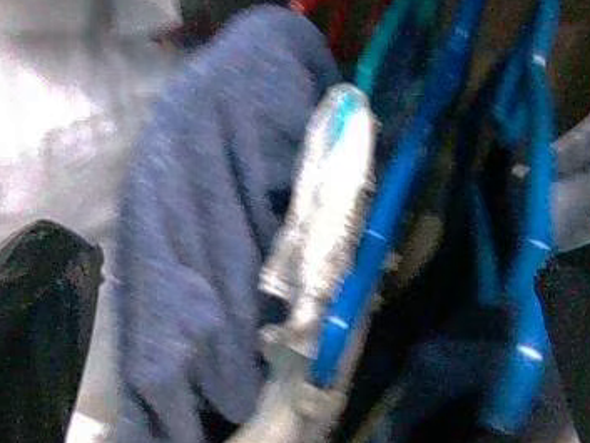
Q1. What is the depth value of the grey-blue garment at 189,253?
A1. It's about 21.9 centimetres away.

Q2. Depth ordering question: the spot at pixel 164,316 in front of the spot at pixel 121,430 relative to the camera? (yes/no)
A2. Yes.

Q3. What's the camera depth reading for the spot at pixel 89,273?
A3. Approximately 9.4 centimetres.

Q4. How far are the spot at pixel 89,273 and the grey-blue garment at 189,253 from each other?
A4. They're about 12.5 centimetres apart.

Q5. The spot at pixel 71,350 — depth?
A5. 8.8 centimetres.

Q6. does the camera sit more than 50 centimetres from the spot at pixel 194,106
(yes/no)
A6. No.

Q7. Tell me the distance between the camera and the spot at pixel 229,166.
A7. About 22.6 centimetres.

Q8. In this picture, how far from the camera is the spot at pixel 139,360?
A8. I'd say 22.1 centimetres.

